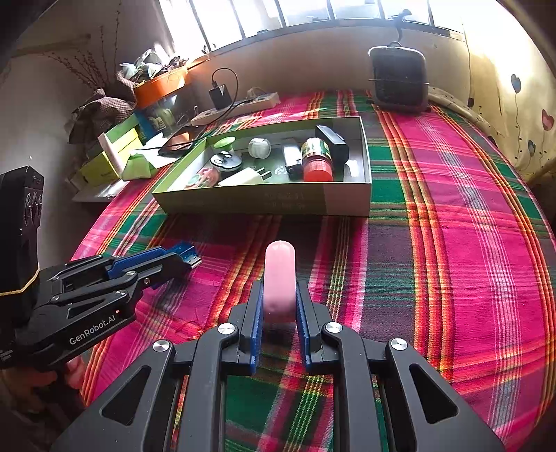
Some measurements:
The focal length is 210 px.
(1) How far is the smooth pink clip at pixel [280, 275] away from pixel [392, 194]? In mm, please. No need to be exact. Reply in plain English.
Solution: About 138 mm.
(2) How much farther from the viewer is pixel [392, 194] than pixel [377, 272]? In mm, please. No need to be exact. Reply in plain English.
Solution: Roughly 43 mm farther from the camera.
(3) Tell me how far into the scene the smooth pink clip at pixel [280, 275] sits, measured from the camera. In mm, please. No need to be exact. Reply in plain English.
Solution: The depth is 117 mm.
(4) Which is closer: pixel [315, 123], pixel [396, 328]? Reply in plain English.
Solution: Pixel [396, 328] is closest.
